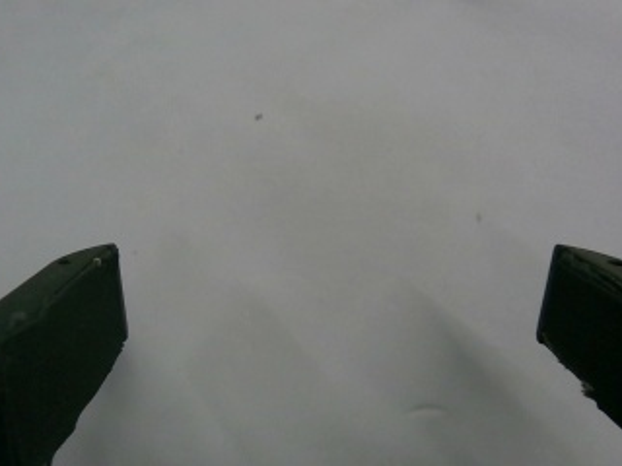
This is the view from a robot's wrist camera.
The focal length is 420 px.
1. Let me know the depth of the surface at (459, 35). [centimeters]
The surface at (459, 35) sits about 17.9 centimeters away.
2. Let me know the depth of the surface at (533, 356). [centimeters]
The surface at (533, 356) sits about 11.7 centimeters away.
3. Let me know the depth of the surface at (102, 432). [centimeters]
The surface at (102, 432) sits about 10.2 centimeters away.
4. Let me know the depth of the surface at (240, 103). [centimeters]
The surface at (240, 103) sits about 15.5 centimeters away.
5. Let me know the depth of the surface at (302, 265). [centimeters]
The surface at (302, 265) sits about 12.6 centimeters away.
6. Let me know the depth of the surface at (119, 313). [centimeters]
The surface at (119, 313) sits about 8.5 centimeters away.
